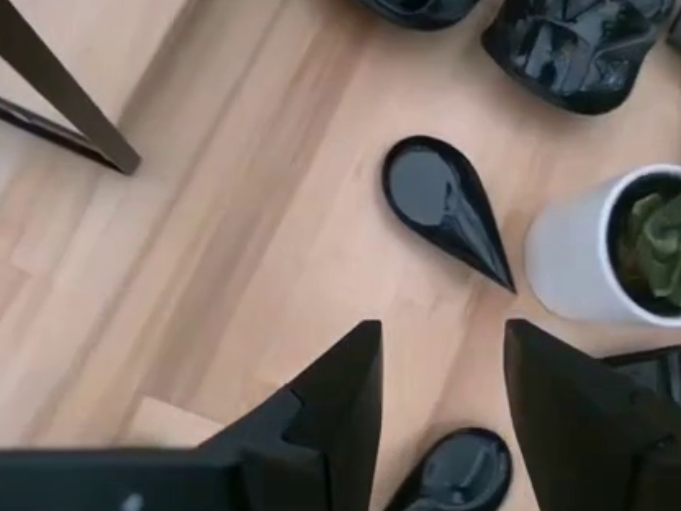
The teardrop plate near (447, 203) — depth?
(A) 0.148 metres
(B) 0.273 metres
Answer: B
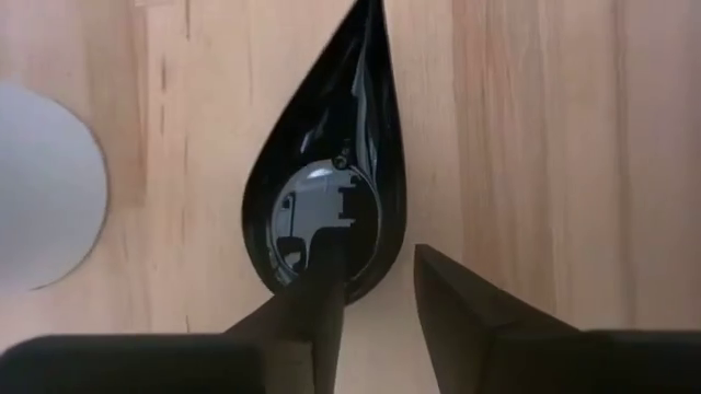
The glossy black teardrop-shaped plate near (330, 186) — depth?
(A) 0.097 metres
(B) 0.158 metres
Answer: A
